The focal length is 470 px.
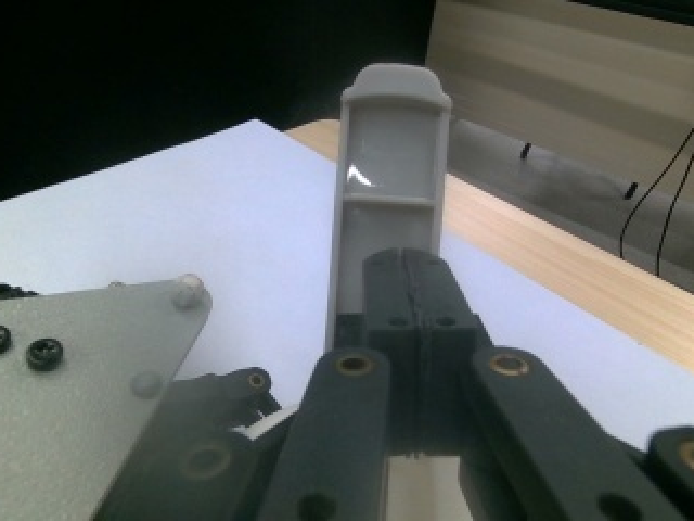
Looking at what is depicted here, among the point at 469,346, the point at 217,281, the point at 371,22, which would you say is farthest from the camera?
the point at 371,22

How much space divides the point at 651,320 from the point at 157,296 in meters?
0.343

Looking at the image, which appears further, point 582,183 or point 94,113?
point 582,183

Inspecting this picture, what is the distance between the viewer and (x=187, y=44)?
726 millimetres

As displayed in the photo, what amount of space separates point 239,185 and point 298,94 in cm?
61.9

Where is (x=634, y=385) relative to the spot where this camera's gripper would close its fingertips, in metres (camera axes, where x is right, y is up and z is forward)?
(0.145, -0.060, 0.139)

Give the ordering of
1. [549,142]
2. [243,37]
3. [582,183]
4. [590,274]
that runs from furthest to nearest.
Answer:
[582,183], [549,142], [243,37], [590,274]

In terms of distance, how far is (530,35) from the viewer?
1260 millimetres

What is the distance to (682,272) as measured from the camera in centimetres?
137.2

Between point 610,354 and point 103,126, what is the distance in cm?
70.1

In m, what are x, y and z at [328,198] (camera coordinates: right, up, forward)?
(-0.014, 0.050, 0.381)

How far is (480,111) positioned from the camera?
1.479m

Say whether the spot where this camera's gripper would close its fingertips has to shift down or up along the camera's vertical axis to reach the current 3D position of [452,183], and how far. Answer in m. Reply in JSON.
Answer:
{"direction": "up", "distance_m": 0.082}

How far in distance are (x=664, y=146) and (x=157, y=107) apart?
3.877 ft

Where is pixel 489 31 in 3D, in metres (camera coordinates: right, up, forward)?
(0.408, 0.654, 1.331)

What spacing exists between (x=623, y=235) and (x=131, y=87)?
146.4 cm

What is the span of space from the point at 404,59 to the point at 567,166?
991mm

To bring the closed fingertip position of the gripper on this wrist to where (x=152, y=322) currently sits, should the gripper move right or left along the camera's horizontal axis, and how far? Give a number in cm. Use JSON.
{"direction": "left", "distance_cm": 4.4}

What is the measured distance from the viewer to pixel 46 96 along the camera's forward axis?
2.016 ft

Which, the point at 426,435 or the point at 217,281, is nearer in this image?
the point at 426,435

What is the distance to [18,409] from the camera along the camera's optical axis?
0.062m

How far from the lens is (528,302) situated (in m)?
0.298

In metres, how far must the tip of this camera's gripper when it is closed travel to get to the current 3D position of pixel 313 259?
0.215

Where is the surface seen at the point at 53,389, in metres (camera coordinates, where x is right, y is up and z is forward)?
(-0.041, -0.018, 0.066)

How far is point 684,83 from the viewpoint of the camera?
3.542 feet

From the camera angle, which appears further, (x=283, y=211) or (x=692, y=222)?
(x=692, y=222)

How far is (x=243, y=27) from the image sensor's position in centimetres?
78.4
